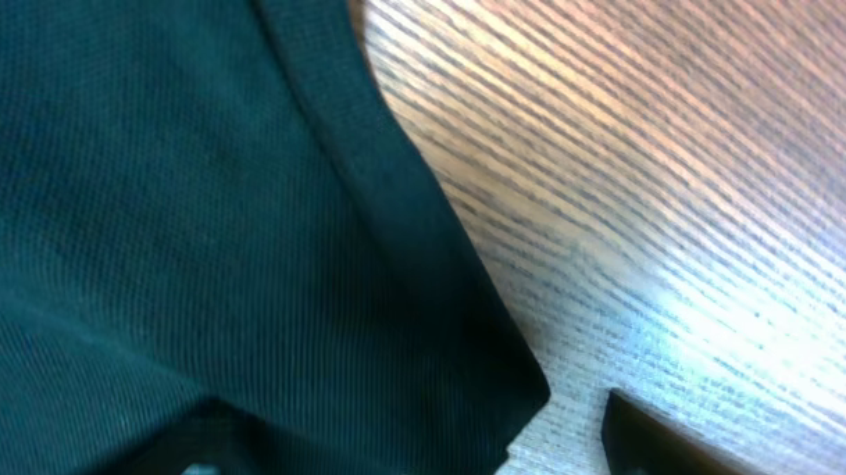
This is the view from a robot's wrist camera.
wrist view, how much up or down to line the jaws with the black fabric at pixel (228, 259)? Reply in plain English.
Seen from the wrist camera, the black fabric at pixel (228, 259) sits off the gripper axis vertically, at 3 centimeters up.
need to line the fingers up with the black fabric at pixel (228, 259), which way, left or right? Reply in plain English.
Relative to the gripper, the black fabric at pixel (228, 259) is on the left.
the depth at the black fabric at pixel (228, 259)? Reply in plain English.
The estimated depth of the black fabric at pixel (228, 259) from the camera is 9 centimeters.
